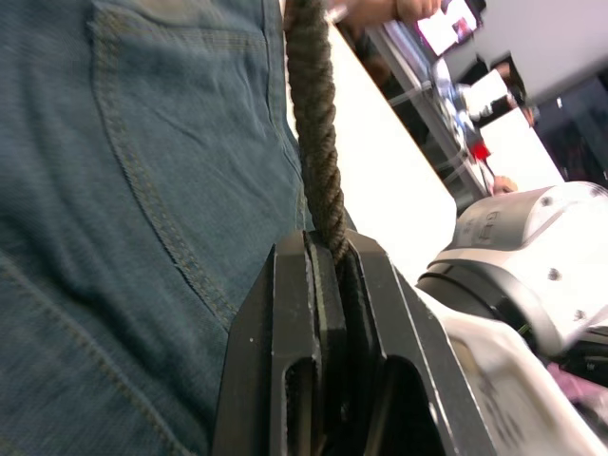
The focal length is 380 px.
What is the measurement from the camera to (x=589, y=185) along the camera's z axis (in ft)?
0.481

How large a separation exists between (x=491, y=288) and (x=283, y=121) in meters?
0.219

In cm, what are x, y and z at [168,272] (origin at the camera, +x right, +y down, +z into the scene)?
(-6.2, 2.2, 17.5)

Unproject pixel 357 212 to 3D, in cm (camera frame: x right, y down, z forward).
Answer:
(5.6, -1.3, 37.5)

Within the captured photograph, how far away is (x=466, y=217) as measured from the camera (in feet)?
0.630

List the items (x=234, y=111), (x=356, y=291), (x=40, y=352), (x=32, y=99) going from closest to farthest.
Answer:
(x=356, y=291)
(x=40, y=352)
(x=32, y=99)
(x=234, y=111)

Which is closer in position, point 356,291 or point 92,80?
point 356,291

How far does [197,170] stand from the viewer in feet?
0.713

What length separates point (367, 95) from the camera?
0.574 meters

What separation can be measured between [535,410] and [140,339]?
5.37 inches

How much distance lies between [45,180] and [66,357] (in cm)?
7.0

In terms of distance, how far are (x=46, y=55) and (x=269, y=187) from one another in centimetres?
14.4

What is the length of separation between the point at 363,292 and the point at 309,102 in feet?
0.123

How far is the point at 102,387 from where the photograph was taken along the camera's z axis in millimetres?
132

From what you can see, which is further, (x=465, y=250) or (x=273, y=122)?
(x=273, y=122)

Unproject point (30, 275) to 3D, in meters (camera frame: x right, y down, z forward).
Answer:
(-0.096, 0.018, 0.132)

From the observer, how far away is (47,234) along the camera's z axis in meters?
0.142

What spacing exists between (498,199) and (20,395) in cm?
20.2

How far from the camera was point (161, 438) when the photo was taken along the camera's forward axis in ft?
0.455

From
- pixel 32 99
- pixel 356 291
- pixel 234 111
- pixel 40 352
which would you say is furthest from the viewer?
pixel 234 111

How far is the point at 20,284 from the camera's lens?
128 millimetres

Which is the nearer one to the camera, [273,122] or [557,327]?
[557,327]

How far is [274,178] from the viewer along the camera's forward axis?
27.5 centimetres
